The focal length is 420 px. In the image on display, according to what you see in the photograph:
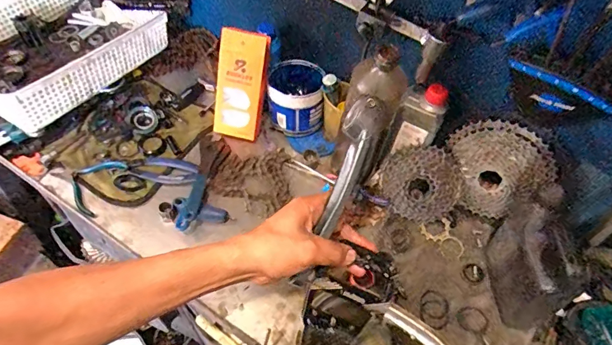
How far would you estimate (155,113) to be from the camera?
756 millimetres

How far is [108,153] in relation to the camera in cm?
71.0

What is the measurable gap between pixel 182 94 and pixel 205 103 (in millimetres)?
48

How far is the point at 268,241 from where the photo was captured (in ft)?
1.340

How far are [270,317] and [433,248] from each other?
0.276 metres

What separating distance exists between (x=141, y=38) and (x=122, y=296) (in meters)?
0.537

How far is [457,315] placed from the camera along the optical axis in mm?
608

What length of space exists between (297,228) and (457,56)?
32.2cm

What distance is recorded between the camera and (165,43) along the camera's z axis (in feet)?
2.656

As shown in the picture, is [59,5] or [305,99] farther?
[59,5]

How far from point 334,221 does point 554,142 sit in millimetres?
360

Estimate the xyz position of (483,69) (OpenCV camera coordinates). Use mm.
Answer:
(233, -135, 547)

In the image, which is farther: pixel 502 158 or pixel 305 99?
pixel 305 99

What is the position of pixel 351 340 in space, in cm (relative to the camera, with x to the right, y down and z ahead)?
(6.0, 22.4, 55.7)

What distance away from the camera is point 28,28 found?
776 millimetres

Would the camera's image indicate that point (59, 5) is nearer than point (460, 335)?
No

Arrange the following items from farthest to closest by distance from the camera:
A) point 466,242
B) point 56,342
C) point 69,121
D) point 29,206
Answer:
point 29,206
point 69,121
point 466,242
point 56,342

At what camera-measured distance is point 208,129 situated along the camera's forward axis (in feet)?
2.489

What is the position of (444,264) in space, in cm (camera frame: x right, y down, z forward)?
(21.5, 14.3, 64.8)

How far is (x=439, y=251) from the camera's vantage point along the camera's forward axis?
2.160 feet

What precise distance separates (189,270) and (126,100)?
473 mm

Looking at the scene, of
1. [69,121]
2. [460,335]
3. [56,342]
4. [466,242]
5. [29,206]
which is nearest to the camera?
[56,342]

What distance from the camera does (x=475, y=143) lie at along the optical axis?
626 millimetres
